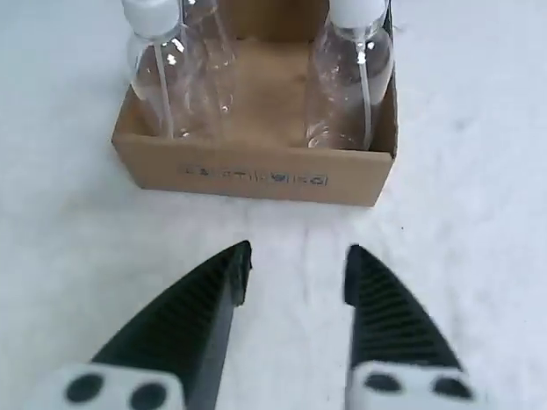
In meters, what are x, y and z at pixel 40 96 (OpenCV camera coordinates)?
(-0.184, -0.086, 0.319)

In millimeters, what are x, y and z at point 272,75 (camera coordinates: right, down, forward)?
(-1, -101, 309)

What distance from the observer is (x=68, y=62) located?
1.109 feet

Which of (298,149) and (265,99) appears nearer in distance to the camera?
(298,149)

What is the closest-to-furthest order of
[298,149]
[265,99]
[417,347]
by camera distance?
[417,347] → [298,149] → [265,99]

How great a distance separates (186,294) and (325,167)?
0.418ft

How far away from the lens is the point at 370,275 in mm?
117

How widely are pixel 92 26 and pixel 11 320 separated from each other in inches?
10.27

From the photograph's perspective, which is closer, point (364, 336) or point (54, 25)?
point (364, 336)

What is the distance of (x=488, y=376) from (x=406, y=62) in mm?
234

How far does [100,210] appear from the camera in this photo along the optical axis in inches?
10.41

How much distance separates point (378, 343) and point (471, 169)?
0.704 ft

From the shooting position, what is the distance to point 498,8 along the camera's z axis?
1.138 feet

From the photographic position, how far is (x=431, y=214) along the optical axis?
25.0 cm

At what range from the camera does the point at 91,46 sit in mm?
347

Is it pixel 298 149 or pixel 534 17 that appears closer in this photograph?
pixel 298 149

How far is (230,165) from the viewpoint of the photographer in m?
0.222

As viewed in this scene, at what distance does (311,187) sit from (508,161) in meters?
0.143

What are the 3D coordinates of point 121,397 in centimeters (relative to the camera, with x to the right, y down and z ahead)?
(-2.7, 3.4, 7.1)

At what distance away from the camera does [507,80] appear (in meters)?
0.304

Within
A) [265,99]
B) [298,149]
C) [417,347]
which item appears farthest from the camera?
[265,99]

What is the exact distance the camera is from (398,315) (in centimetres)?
9.8

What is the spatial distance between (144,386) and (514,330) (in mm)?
212
